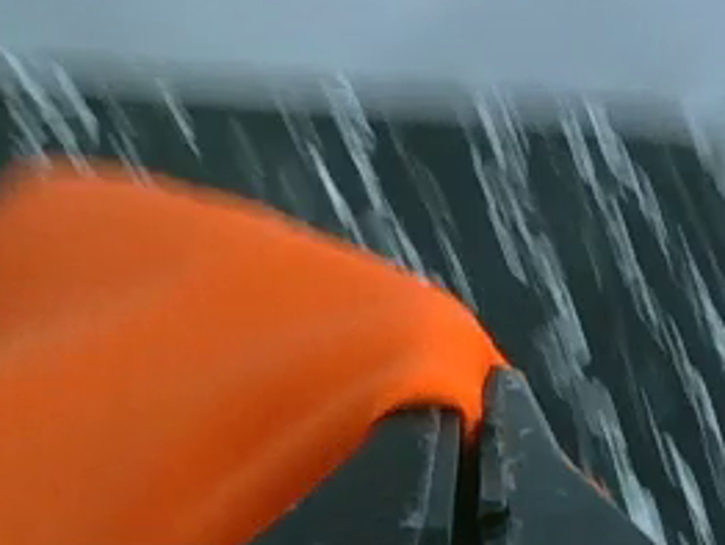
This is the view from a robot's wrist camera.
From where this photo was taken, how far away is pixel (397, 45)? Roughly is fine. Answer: I'd say 764 millimetres.
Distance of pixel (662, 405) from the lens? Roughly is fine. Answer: 791 millimetres from the camera.
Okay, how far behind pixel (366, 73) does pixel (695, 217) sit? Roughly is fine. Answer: Around 158 millimetres, I think.
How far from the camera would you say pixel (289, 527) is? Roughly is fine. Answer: Looks like 90 millimetres.
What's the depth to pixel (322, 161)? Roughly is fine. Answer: Somewhere near 772 millimetres.
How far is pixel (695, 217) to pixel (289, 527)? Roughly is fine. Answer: I'd say 906 millimetres.
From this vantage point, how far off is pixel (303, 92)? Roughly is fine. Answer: Roughly 782 millimetres from the viewpoint.
